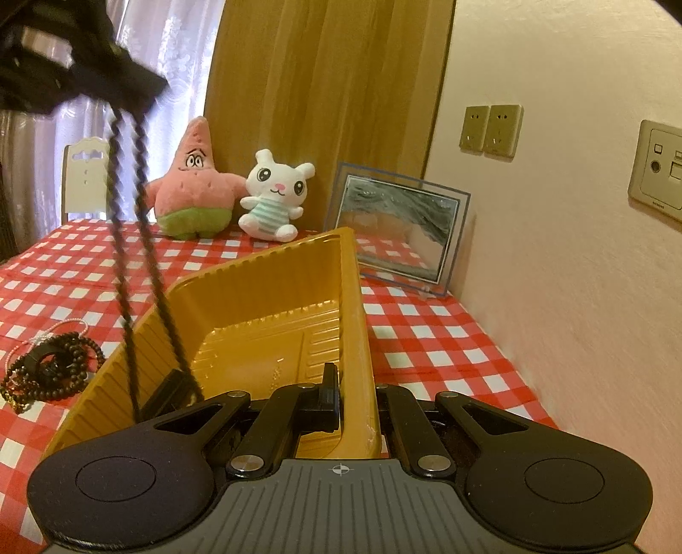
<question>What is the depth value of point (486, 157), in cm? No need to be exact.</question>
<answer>45 cm.</answer>
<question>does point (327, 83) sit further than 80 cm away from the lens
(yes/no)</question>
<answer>No.</answer>
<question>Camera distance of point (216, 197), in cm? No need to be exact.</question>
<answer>54 cm.</answer>
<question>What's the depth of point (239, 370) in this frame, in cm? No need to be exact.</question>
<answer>24 cm.</answer>
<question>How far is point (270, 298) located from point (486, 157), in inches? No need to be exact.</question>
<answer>16 in.</answer>
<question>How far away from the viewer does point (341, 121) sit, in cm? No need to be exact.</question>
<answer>60 cm.</answer>
